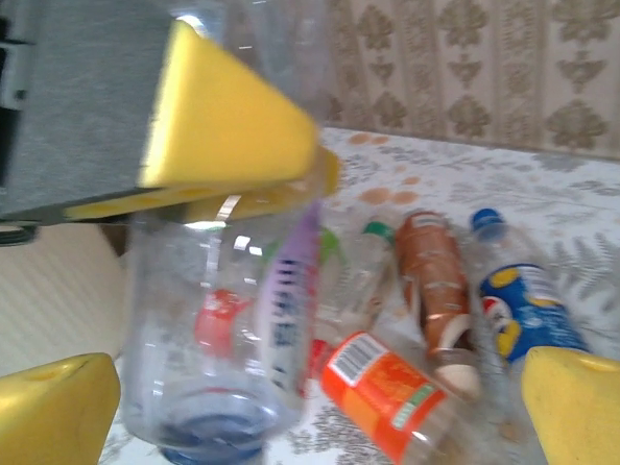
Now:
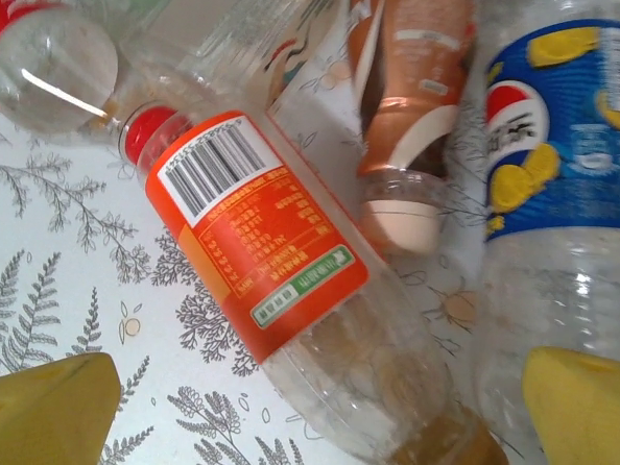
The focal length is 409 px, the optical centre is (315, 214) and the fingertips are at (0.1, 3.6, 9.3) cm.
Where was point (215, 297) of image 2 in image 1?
[366, 429]
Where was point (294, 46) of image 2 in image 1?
[376, 300]
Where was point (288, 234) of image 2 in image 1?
[400, 379]
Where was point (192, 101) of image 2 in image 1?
[333, 333]
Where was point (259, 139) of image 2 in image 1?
[376, 341]
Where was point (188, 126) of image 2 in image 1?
[337, 343]
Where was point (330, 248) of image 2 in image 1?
[423, 384]
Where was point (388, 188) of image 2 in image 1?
[444, 359]
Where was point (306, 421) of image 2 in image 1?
out of view
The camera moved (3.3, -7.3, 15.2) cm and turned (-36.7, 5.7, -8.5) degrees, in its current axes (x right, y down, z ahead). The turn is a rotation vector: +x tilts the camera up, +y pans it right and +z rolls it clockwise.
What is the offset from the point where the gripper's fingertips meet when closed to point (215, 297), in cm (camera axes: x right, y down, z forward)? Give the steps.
Same point in image 1: (366, 429)
Lens distortion: small
Without the rotation = (366, 429) rotated by (36.7, -5.7, 8.5) degrees = (311, 151)
Shift in y = 151 - 297 = -146 px
Pixels from centre = 151 - 214 = -63 px
Depth = (focal length · move down - pixels from centre · move ahead) / shift = (409 · (-7.3) - (-63) · 15.2) / (-146) = (-2985.7 - (-957.6)) / (-146) = -2028.1 / (-146) = 13.9 cm
Right of the camera = (x - centre x) · depth / focal length = (215 - 315) · 13.9 / 409 = -3.4 cm
Down from the camera = (y - centre y) · depth / focal length = (297 - 214) · 13.9 / 409 = 2.8 cm
Offset = (right, down, depth) - fingertips = (-3.4, 2.8, 13.9) - (0.1, 3.6, 9.3) = (-3.5, -0.8, 4.6) cm
Between the fingers? no
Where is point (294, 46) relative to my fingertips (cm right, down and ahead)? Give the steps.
Same point in image 1: (376, 300)
Lens distortion: small
Without the rotation = (376, 300) rotated by (36.7, -5.7, 8.5) degrees = (343, 32)
Shift in x = 343 - 294 = 49 px
Pixels from centre = 343 - 315 = 28 px
Depth = (focal length · move right - pixels from centre · move ahead) / shift = (409 · 3.3 - 28 · 15.2) / 49 = (1349.7 - 425.6) / 49 = 924.1 / 49 = 18.9 cm
Right of the camera = (x - centre x) · depth / focal length = (294 - 315) · 18.9 / 409 = -1.0 cm
Down from the camera = (y - centre y) · depth / focal length = (46 - 214) · 18.9 / 409 = -7.8 cm
Offset = (right, down, depth) - fingertips = (-1.0, -7.8, 18.9) - (0.1, 3.6, 9.3) = (-1.1, -11.4, 9.6) cm
Between the fingers? no
